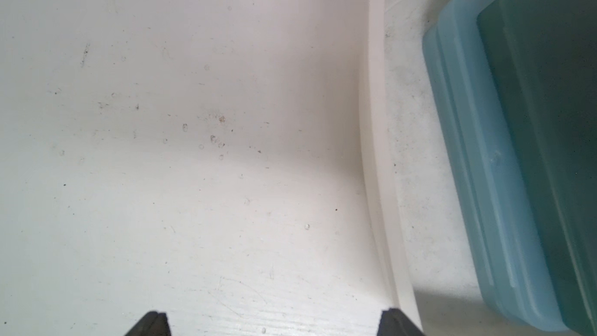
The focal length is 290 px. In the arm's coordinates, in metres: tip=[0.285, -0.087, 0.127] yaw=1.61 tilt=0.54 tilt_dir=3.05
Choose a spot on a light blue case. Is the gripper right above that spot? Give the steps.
Light blue case: pixel (463, 150)
Going straight down, the gripper lands at: (265, 243)
Offset right in the picture ≈ 0.138 m
Offset up in the picture ≈ 0.062 m
Picture right, in the arm's axes = (cos(yaw), sin(yaw)) = (cos(1.61), sin(1.61)) = (-0.039, 0.999)
Picture up, in the arm's axes = (-sin(yaw), cos(yaw)) = (-0.999, -0.039)
Move = offset right × picture right + offset up × picture up = 0.138 × (-0.039, 0.999) + 0.062 × (-0.999, -0.039) = (-0.067, 0.135) m
Goal = tip + move = (0.285, -0.087) + (-0.067, 0.135) = (0.218, 0.048) m
Distance to move = √((-0.067)² + 0.135²) = 0.151 m
Lined up (within 0.02 m)? 0.151 ≥ 0.02, so no
